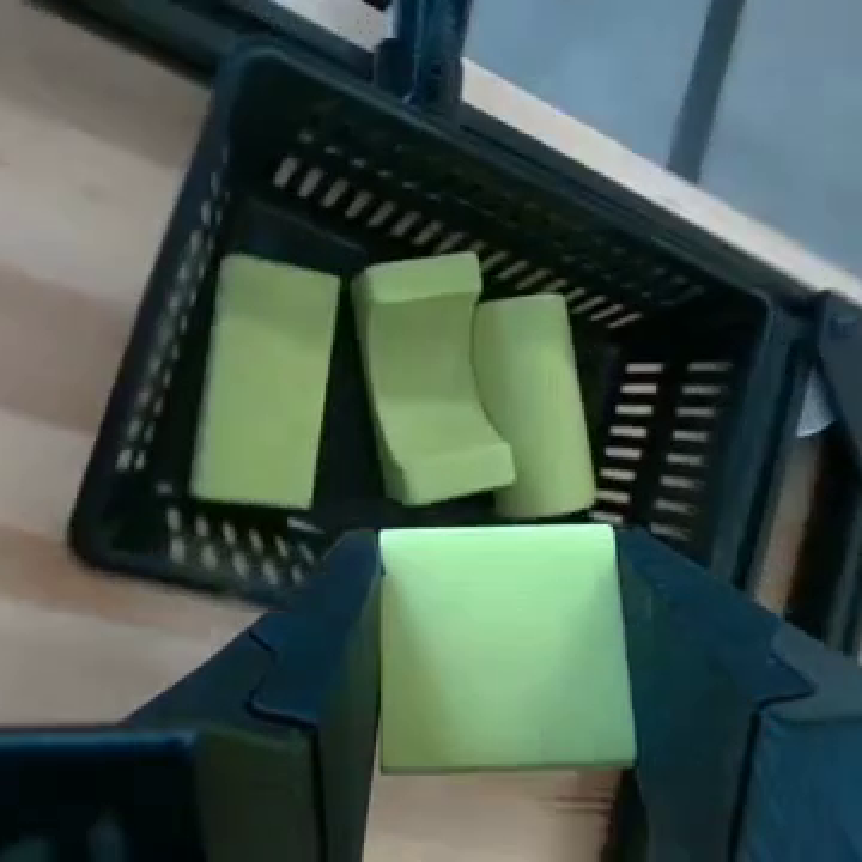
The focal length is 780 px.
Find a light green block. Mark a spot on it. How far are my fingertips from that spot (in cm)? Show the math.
Where the fingertips would meet: pixel (493, 565), depth ≈ 10.9 cm
Light green block: pixel (506, 681), depth ≈ 9.5 cm
Forward = object depth - fingertip depth = 9.5 - 10.9 = -1.4 cm
Right of the fingertips ≈ 0.0 cm
Down from the fingertips ≈ 1.2 cm
Straight-line distance = sqrt(forward^2 + right^2 + down^2) = sqrt((-1.4)^2 + 0.0^2 + 1.2^2) = 1.8 cm
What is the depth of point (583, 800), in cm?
25.2
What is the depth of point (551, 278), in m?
0.23
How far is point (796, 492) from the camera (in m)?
0.28
